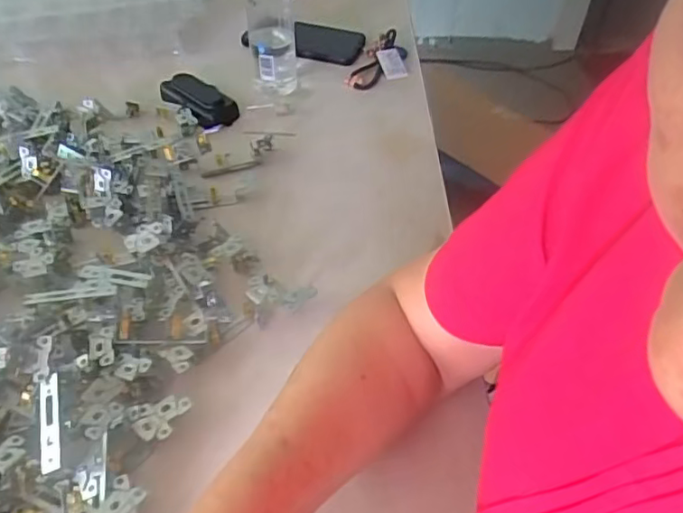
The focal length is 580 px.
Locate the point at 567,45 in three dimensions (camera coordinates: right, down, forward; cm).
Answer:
(96.9, -90.4, 246.9)

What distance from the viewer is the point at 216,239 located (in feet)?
1.821

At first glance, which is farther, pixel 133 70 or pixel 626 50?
pixel 626 50

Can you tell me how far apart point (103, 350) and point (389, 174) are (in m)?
0.357

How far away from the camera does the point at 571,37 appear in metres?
2.454

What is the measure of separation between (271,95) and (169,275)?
331mm

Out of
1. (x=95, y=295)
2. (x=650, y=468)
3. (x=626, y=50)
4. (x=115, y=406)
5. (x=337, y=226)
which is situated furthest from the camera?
(x=626, y=50)

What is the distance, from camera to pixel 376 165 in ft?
2.185

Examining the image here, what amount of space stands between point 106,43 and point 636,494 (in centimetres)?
79.3

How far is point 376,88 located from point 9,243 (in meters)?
0.469

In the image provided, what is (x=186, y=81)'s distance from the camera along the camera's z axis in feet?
2.422

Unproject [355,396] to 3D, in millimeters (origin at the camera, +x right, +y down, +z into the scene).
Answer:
(9, 86, 354)

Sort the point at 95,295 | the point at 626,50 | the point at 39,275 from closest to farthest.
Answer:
1. the point at 95,295
2. the point at 39,275
3. the point at 626,50

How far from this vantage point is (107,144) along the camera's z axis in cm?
63.8

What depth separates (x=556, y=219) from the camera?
11.53 inches

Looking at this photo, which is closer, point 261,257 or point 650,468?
point 650,468

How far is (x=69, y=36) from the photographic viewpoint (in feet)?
2.471

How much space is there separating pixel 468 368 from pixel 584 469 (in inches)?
6.06

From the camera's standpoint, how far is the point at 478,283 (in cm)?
34.4

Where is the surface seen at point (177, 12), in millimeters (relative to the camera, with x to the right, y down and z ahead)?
(-221, -330, 778)

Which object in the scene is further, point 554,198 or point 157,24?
point 157,24

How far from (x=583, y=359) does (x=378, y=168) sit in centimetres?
42.5

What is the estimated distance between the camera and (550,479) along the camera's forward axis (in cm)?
27.1
